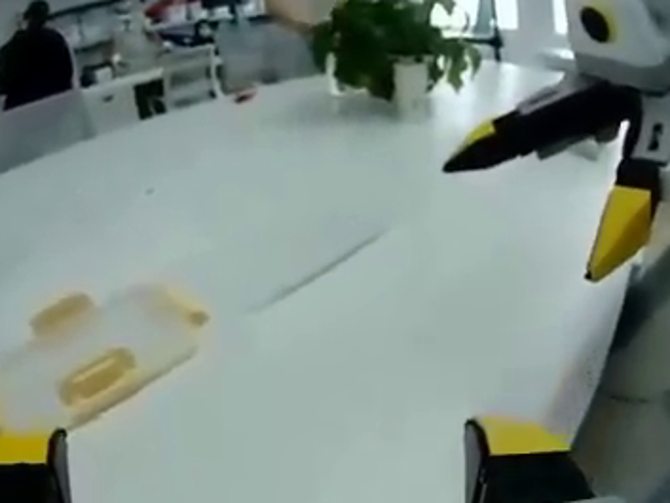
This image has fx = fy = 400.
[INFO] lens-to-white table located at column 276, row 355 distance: 29 centimeters
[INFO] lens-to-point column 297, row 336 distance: 30 centimeters
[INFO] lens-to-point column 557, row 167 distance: 57 centimeters
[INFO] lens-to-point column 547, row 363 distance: 26 centimeters
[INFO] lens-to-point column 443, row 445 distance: 22 centimeters
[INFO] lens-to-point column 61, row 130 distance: 99 centimeters
